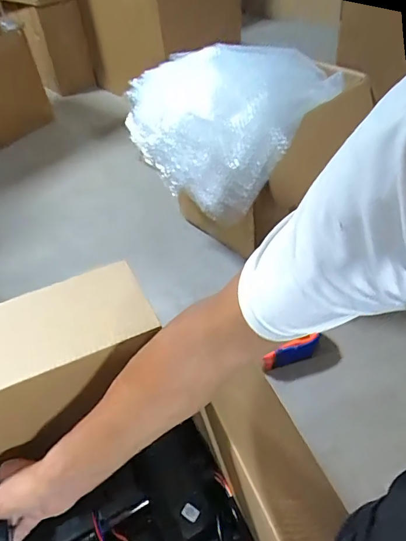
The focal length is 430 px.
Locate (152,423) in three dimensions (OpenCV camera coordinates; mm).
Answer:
(-53, 160, 449)

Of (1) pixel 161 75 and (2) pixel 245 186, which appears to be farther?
(1) pixel 161 75

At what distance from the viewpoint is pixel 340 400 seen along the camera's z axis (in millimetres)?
797

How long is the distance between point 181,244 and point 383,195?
105.3 cm

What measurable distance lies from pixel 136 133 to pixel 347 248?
0.94 m

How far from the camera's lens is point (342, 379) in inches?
31.44

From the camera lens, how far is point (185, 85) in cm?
106.8

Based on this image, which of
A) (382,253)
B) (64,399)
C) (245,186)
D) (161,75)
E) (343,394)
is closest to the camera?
(382,253)

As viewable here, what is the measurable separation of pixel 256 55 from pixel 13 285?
999 mm

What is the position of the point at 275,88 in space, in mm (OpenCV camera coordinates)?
(136, -345, 814)

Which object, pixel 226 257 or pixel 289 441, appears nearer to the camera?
pixel 289 441

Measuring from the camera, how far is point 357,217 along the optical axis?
257mm

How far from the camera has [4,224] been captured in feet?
4.21

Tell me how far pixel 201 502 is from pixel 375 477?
14.31 inches

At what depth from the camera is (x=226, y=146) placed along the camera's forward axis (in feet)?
2.74

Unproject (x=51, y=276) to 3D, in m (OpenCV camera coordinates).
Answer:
(-0.502, 0.020, 1.422)

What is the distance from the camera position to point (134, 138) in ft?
3.68

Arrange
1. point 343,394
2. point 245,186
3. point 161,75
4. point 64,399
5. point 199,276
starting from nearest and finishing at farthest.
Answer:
point 64,399 < point 343,394 < point 245,186 < point 161,75 < point 199,276

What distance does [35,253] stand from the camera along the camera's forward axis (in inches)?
53.83

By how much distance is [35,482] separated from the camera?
0.47m

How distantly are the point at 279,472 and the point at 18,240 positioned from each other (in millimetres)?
1139

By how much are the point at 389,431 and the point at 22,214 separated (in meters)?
1.12

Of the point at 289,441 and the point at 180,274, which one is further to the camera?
the point at 180,274
